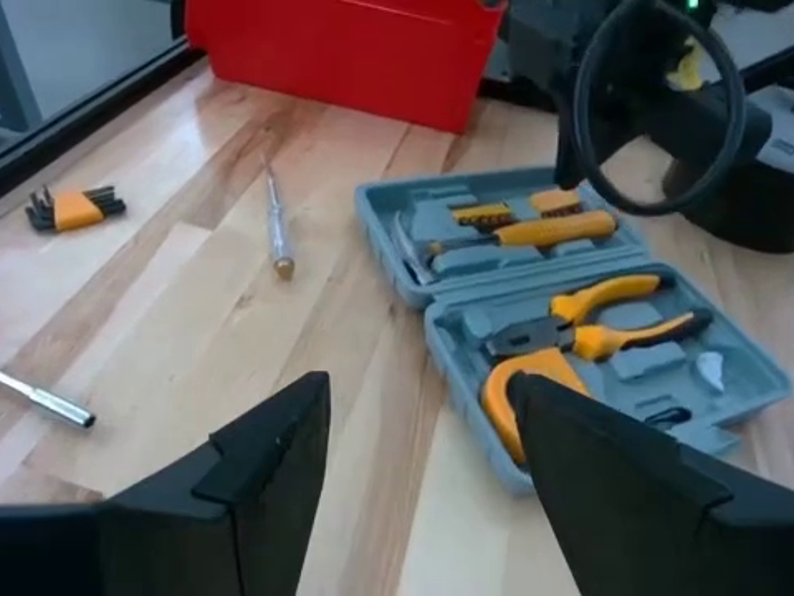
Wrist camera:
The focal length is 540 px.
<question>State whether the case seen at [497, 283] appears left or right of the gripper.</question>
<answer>With respect to the fingers, the case seen at [497, 283] is located on the right.</answer>
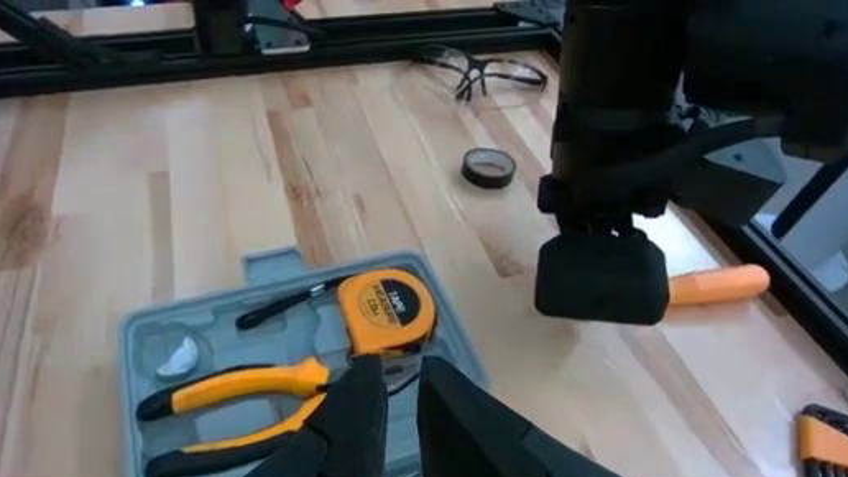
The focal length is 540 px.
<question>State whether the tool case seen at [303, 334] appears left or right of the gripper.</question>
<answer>With respect to the fingers, the tool case seen at [303, 334] is located on the left.</answer>
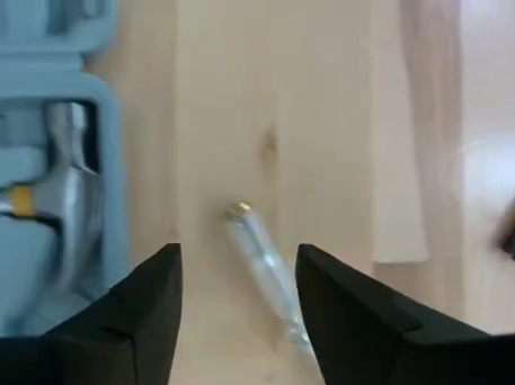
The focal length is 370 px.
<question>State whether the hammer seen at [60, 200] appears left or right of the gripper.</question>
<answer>With respect to the fingers, the hammer seen at [60, 200] is located on the left.</answer>
